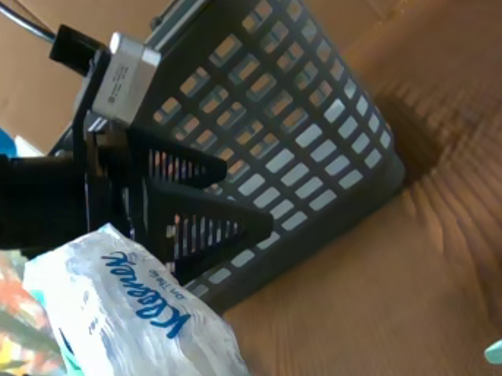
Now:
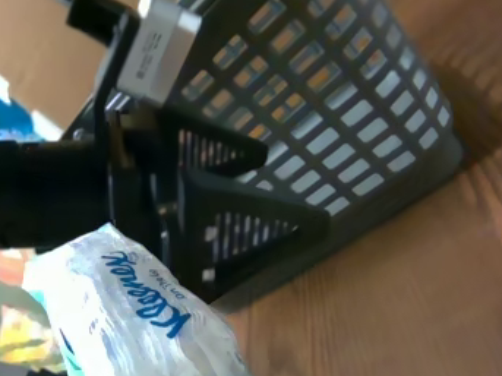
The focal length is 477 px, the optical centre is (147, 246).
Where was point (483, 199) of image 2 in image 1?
[421, 211]
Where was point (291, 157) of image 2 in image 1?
[253, 175]
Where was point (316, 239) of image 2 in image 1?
[260, 237]
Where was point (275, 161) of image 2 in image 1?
[239, 179]
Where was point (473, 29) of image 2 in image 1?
[415, 64]
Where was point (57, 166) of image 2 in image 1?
[42, 176]
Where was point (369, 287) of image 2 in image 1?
[326, 293]
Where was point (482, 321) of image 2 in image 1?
[419, 317]
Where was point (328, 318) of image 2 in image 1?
[290, 323]
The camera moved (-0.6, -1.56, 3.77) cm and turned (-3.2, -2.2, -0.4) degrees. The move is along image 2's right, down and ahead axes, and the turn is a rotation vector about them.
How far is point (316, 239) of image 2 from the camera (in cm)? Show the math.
Match in image 1: (260, 237)
Lens distortion: small
With the camera's turn undone = (260, 237) rotated by (3.2, 2.2, 0.4) degrees = (280, 211)
Parallax in x = 280 - 316 = -36 px
Pixels from centre = 280 - 147 = 133 px
Depth = (focal length * move right - pixels from centre * move ahead) / parallax = (477 * (-0.6) - 133 * 3.77) / (-36) = (-286.2 - 501.41) / (-36) = -787.61 / (-36) = 21.9 cm
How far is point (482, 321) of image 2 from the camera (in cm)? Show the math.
Match in image 1: (419, 317)
Lens distortion: small
With the camera's turn undone = (419, 317) rotated by (3.2, 2.2, 0.4) degrees = (441, 293)
Parallax in x = 441 - 482 = -41 px
Pixels from centre = 441 - 147 = 294 px
Depth = (focal length * move right - pixels from centre * move ahead) / parallax = (477 * (-0.6) - 294 * 3.77) / (-41) = (-286.2 - 1108.38) / (-41) = -1394.58 / (-41) = 34.0 cm
